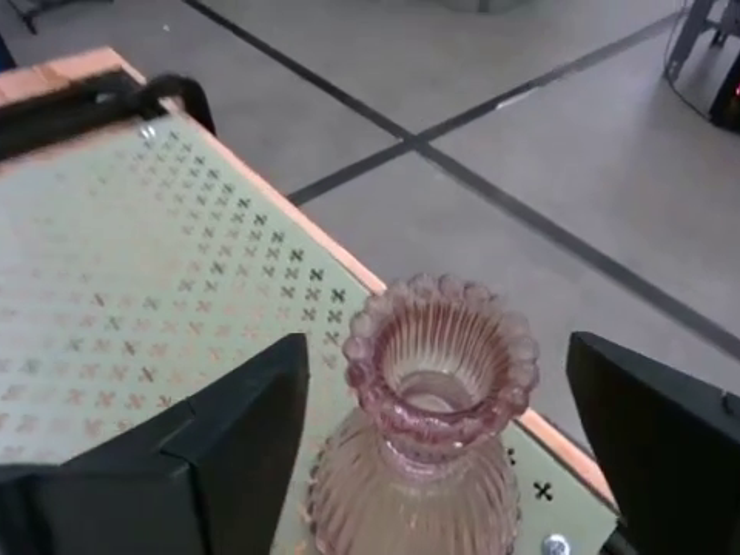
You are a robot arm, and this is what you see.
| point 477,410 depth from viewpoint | 0.09 m |
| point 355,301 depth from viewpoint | 0.22 m |
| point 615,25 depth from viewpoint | 2.93 m |
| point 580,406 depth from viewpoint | 0.10 m |
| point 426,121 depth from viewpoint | 2.17 m |
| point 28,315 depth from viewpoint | 0.29 m |
